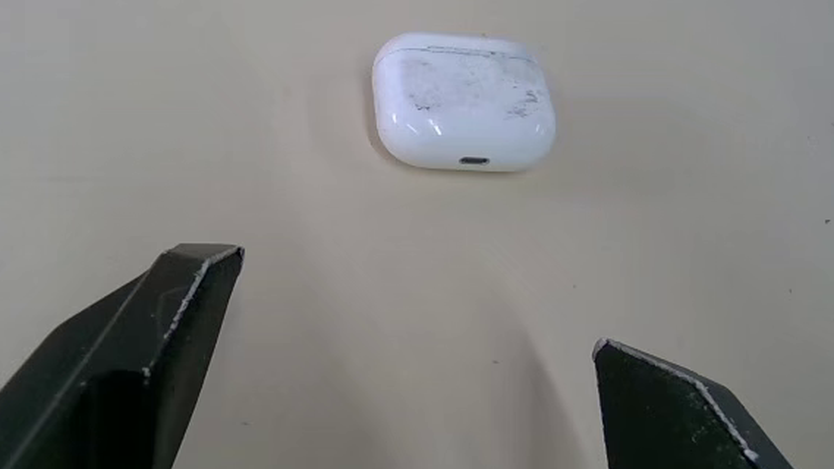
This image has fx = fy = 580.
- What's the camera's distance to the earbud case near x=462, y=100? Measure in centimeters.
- About 13.9 centimeters from the camera.
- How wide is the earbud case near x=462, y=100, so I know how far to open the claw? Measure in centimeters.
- Around 4.6 centimeters across.
